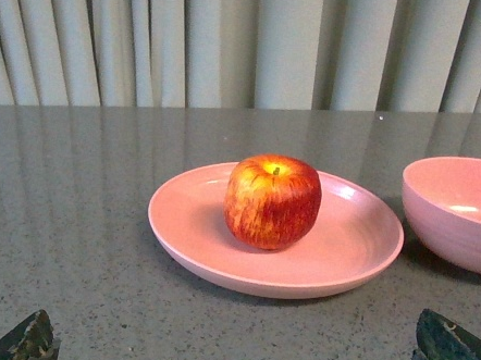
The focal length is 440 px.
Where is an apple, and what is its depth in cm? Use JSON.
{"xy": [271, 207], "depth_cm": 29.5}
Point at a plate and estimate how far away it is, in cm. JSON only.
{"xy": [354, 240], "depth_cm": 34.2}
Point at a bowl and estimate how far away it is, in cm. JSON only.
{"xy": [447, 188], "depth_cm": 37.5}
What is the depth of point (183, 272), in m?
0.31
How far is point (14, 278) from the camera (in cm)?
30.4
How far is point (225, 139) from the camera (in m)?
0.59
